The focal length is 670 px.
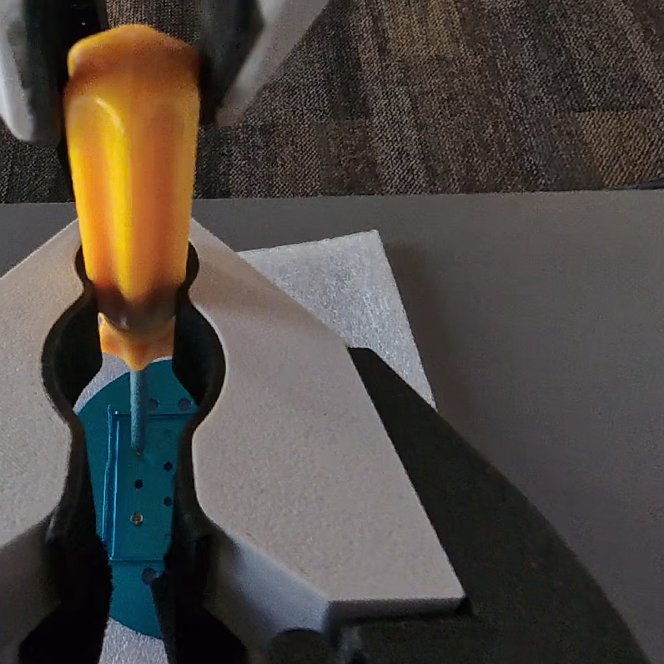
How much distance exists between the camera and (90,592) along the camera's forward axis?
6.98 inches

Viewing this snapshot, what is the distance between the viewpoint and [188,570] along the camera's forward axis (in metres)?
0.076

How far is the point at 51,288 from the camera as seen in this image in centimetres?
9.9

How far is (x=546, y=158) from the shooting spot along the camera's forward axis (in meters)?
1.241

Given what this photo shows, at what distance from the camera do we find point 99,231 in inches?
3.49

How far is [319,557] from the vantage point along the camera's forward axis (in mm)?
72

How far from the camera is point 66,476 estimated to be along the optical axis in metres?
0.072

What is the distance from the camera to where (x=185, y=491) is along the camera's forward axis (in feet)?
0.245
